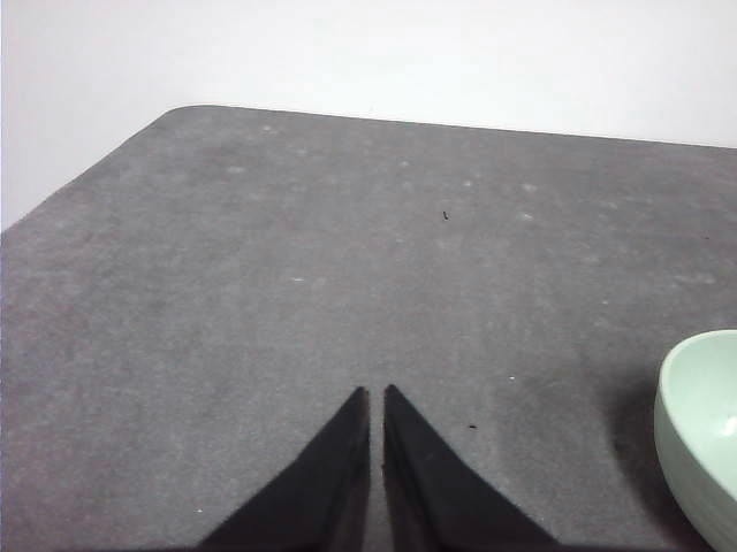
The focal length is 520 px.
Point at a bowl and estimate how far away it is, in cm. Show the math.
Location: (697, 388)
Opposite edges: (695, 336), (695, 528)
Size in the image = 528 - 336 = 192 px
Real size: about 8.6 cm
Distance = focal length * real size / size in the image = 520 * 8.6 / 192 = 23.3 cm
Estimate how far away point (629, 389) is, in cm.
30.0
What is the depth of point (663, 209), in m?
0.518
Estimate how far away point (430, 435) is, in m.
0.097
